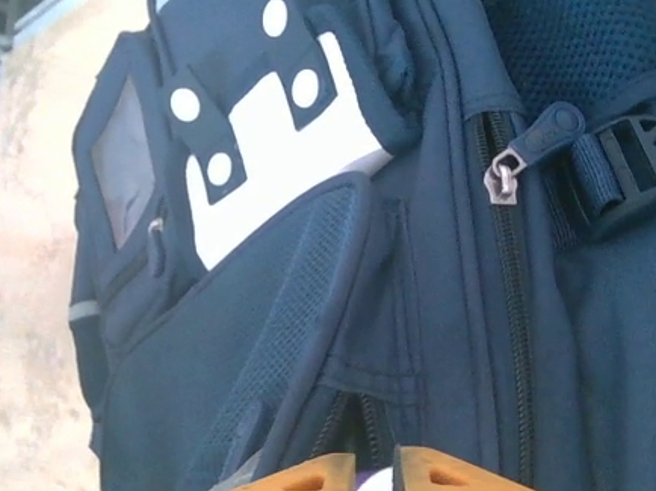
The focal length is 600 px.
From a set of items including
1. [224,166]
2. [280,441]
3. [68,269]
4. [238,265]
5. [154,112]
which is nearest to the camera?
[280,441]

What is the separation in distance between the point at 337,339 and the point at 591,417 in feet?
0.26

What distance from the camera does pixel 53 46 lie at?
662 mm

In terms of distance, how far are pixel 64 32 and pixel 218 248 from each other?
1.661 ft

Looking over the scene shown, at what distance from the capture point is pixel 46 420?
56.7 cm

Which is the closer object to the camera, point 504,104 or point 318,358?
point 318,358

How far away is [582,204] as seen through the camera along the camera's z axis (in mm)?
176

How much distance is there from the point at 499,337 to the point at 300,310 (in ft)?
0.19

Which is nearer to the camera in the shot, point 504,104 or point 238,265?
point 504,104

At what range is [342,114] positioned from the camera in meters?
0.21

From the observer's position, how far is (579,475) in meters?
0.16

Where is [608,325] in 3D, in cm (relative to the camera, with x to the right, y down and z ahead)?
(8.3, 2.4, 17.0)

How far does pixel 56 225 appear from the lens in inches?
23.69

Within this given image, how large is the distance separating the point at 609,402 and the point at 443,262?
0.06 m

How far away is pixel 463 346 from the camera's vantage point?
0.526 feet

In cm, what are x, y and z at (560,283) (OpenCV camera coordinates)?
(7.1, 1.2, 17.8)

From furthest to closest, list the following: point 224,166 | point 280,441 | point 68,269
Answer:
point 68,269 → point 224,166 → point 280,441

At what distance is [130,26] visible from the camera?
543mm

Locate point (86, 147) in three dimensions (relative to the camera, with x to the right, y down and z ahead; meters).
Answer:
(-0.147, -0.060, 0.378)

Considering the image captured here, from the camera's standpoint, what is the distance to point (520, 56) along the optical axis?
0.20m

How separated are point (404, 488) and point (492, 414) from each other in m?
0.09

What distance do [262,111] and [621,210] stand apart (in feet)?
0.47

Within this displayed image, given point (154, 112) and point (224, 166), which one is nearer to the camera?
point (224, 166)
